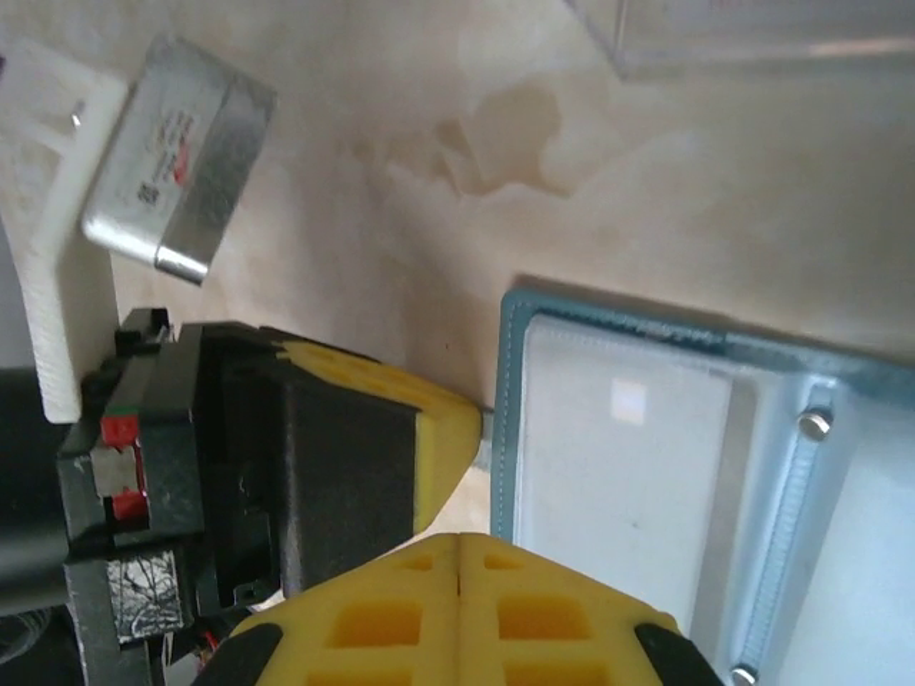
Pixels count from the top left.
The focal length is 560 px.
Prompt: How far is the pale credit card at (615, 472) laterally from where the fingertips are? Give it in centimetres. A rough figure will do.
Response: Right by 4 cm.

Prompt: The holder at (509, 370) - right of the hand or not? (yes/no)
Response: Yes.

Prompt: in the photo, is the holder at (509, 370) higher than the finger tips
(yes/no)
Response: Yes.

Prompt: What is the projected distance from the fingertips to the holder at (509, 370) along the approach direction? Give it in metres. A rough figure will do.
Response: 0.07 m.

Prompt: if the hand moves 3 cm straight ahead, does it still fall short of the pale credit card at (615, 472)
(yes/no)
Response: Yes.

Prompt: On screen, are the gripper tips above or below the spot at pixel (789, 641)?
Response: Above.

